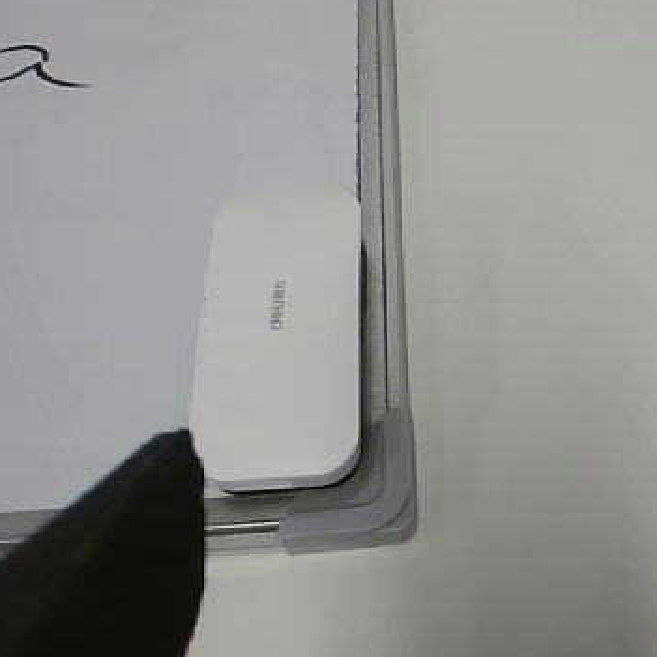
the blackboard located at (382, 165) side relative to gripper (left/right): Left.
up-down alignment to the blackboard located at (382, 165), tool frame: Down: 4.8 cm.
